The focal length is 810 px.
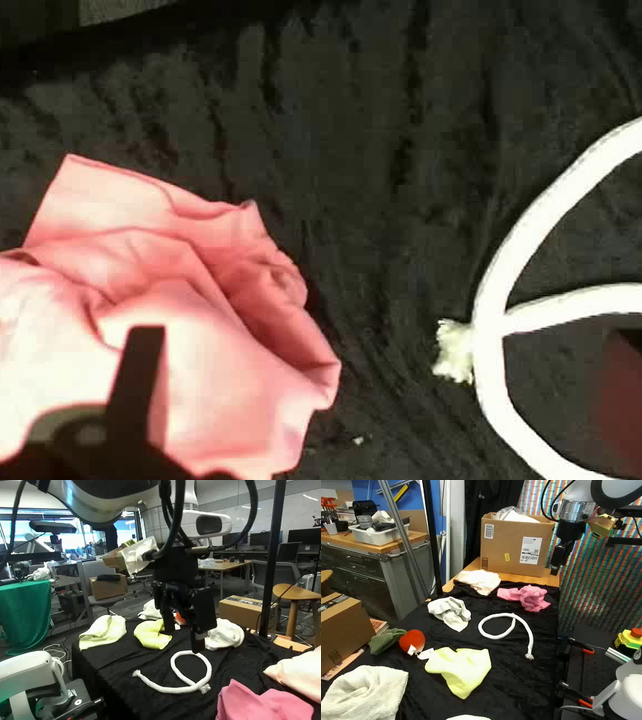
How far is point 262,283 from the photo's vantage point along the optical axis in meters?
0.37

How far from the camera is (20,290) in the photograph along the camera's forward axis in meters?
0.34

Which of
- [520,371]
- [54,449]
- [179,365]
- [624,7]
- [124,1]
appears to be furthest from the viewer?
[124,1]

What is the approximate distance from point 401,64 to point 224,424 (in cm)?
17.4

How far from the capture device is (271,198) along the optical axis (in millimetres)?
382

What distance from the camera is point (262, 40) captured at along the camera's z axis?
14.09 inches

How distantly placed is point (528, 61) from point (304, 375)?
0.551 feet

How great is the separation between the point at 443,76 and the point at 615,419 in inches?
9.09

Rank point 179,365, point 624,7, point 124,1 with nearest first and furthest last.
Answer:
point 179,365 < point 624,7 < point 124,1

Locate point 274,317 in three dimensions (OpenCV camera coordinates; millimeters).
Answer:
(-21, 35, 365)

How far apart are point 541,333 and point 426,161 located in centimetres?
10.5

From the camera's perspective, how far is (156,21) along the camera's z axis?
0.37 metres

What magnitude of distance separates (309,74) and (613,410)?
236 mm

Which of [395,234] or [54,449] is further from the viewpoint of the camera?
[395,234]

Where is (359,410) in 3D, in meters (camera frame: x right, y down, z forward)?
(0.019, 0.089, 0.425)

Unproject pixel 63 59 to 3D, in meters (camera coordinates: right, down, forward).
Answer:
(-0.119, -0.084, 0.365)

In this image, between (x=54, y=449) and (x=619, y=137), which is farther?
(x=619, y=137)

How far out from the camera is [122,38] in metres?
0.37

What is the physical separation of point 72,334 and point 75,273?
30 millimetres

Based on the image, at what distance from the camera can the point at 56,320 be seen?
335mm

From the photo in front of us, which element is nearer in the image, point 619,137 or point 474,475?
point 619,137

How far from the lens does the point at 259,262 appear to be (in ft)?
1.24

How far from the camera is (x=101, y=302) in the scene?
343mm
